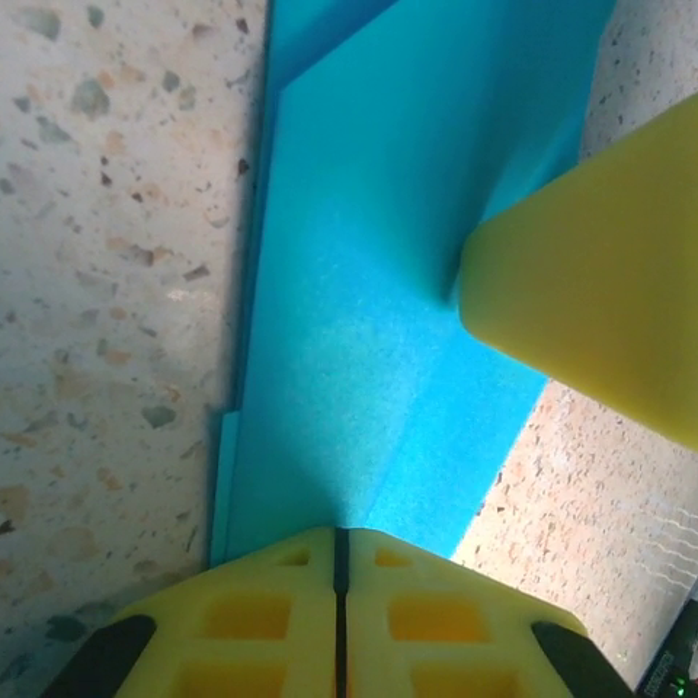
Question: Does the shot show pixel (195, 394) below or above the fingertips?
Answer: above

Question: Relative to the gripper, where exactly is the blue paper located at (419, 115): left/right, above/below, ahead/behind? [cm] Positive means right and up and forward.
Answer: [1.1, 6.5, 2.7]

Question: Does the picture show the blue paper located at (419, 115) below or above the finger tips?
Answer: above

